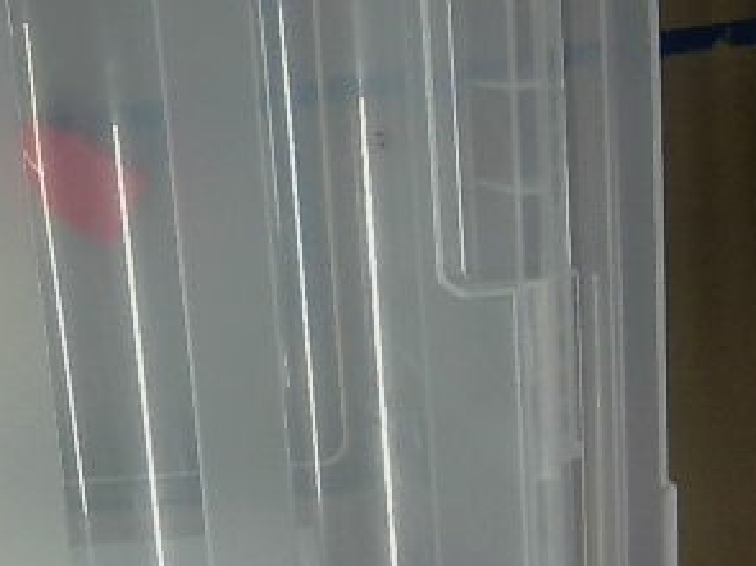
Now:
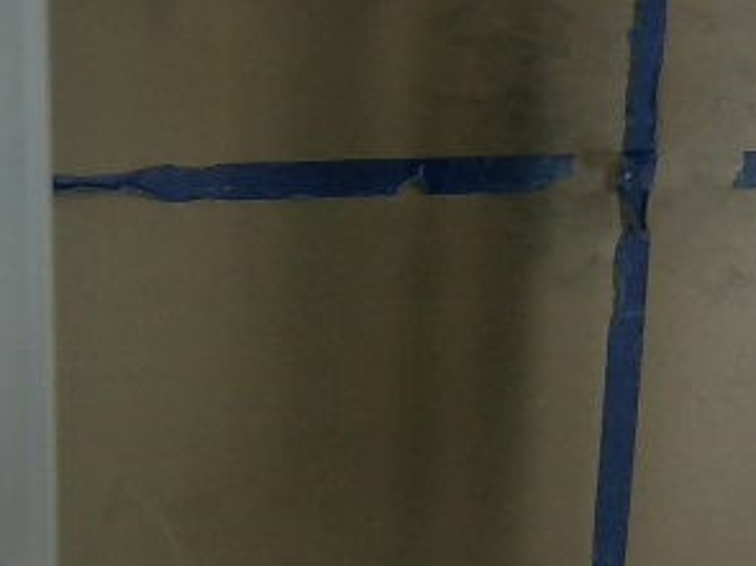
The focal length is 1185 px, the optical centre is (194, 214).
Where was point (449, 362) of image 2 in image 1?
out of view
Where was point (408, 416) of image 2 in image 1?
[734, 199]
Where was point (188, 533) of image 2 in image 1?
hidden
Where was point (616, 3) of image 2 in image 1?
out of view
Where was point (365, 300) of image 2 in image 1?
[698, 122]
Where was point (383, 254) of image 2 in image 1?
[708, 90]
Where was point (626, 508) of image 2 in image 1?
out of view
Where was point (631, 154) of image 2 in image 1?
out of view
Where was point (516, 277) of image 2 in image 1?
out of view
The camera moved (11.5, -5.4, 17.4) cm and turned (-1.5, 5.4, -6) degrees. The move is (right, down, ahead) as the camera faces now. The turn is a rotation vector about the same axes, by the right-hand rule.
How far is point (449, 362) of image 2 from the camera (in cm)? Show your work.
In image 1: out of view, so can't triangulate
Depth by eye ≈ 32.3 cm
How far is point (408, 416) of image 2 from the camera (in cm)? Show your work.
In image 1: (734, 199)
Lens distortion: small
Without the rotation = (734, 199) rotated by (1.5, -5.4, 6) degrees = (605, 218)
Shift in y = 218 - 416 = -198 px
Pixels from centre = 218 - 214 = 4 px
Depth = (focal length * move down - pixels from centre * move ahead) / shift = (1185 * (-5.4) - 4 * 17.4) / (-198) = (-6399 - 69.6) / (-198) = -6468.6 / (-198) = 32.7 cm
